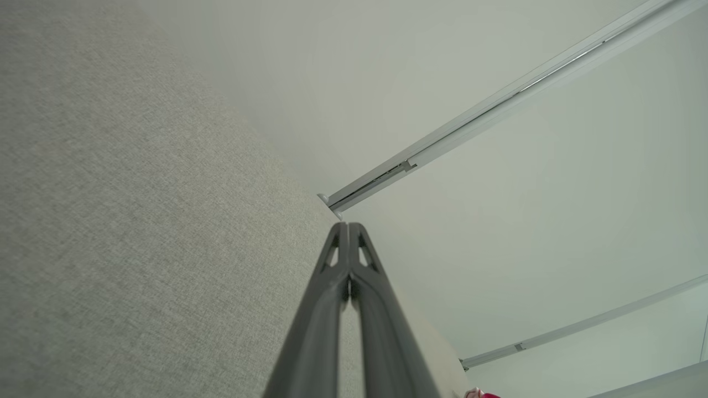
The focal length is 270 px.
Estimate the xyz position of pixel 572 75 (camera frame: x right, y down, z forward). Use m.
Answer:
(0.499, -0.318, 0.600)

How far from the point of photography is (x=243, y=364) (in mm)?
174

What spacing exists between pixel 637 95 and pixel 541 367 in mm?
1133

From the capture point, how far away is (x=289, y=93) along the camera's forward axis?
0.633 meters

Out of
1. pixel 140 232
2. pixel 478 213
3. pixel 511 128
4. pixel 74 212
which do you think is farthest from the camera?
pixel 478 213

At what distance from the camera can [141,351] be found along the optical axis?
13.2 centimetres

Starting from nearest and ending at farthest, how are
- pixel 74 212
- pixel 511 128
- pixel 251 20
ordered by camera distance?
1. pixel 74 212
2. pixel 251 20
3. pixel 511 128

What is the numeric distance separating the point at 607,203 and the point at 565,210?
132 mm

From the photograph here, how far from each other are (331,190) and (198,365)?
64.1 centimetres

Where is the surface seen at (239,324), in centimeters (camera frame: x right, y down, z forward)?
(-8.1, 7.7, 18.5)

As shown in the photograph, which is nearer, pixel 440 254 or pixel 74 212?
pixel 74 212

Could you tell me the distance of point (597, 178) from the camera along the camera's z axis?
0.768 meters

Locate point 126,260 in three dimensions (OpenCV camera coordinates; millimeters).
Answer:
(-128, 26, 146)

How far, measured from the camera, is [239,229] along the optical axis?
23.3 cm

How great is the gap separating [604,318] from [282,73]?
58.99 inches

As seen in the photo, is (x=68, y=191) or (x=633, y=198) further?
(x=633, y=198)

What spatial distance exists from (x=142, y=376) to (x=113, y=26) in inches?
11.87

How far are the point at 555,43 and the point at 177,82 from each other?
745 mm

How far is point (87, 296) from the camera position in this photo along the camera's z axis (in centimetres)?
12.4

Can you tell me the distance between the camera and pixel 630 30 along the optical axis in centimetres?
52.7

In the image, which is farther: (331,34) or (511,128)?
(511,128)

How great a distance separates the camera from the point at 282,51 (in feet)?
1.923

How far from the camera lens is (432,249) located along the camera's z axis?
0.896 metres
